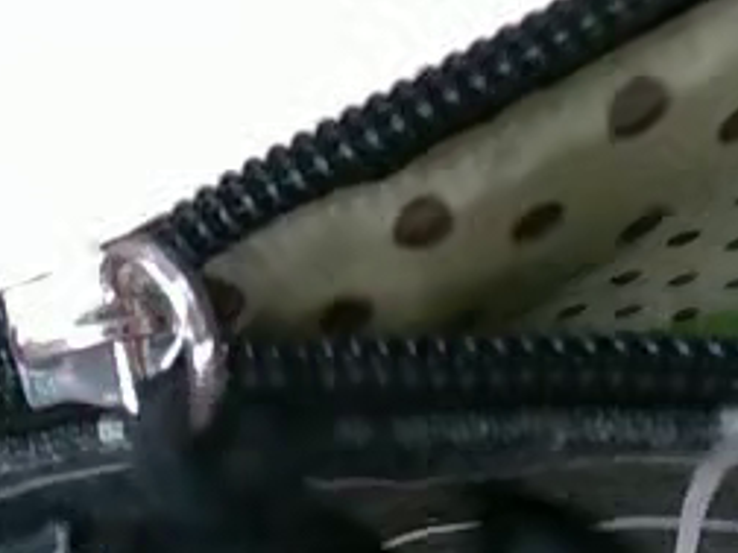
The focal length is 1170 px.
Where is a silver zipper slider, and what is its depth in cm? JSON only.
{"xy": [118, 317], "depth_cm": 6.8}
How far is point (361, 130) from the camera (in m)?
0.070
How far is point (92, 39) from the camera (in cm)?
36.0
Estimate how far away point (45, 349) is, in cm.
6.9
